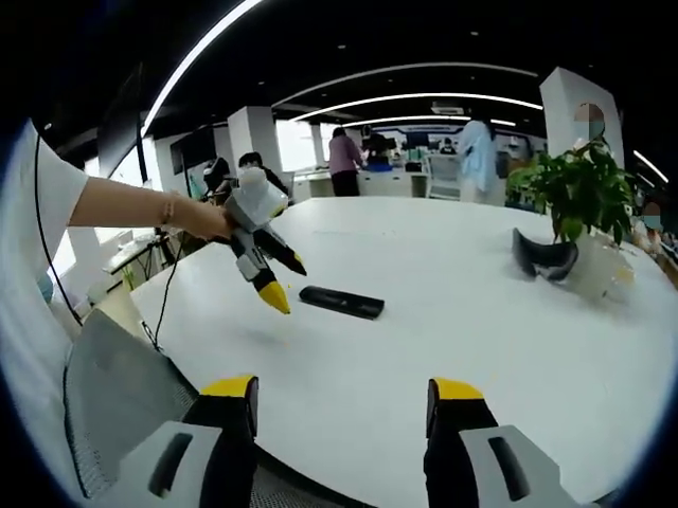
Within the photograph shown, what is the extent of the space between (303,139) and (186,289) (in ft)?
15.026

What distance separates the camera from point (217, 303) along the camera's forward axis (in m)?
0.422

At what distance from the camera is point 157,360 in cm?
25.5

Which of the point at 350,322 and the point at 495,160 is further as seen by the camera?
the point at 495,160

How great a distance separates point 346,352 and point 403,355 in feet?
0.242

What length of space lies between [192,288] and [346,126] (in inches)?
209.13

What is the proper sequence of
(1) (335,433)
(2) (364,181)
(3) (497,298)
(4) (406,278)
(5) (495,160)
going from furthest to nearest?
(2) (364,181) > (5) (495,160) > (4) (406,278) > (3) (497,298) > (1) (335,433)

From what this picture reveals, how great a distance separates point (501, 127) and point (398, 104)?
2299mm

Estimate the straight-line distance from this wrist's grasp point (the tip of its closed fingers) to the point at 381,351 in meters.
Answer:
0.163

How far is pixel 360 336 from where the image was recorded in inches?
12.06

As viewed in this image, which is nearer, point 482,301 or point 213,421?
point 213,421

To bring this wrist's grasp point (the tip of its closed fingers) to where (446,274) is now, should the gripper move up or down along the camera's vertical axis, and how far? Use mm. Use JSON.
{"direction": "up", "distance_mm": 47}

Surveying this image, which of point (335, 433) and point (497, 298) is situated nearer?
point (335, 433)

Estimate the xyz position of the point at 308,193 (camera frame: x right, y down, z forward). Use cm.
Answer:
(-45.0, -111.1, 305.0)

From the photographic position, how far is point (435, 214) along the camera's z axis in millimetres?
786

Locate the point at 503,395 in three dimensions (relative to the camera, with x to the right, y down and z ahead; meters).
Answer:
(0.187, 0.143, 0.175)

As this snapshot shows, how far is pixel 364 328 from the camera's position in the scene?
0.320m

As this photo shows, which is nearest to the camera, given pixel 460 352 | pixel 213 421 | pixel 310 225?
pixel 213 421

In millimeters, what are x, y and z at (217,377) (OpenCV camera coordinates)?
(-171, 150, 253)

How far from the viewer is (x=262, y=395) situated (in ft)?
0.753

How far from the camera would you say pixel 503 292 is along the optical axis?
334 millimetres

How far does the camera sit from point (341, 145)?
2306 millimetres

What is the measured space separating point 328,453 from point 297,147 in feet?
15.670

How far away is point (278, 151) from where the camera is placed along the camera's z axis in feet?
10.756

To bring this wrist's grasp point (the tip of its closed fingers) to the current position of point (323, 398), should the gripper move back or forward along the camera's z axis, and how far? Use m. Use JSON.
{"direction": "forward", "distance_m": 0.096}

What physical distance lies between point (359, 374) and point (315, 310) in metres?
0.150

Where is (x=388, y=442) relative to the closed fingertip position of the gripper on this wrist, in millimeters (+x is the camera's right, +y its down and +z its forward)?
(35, 112, 38)
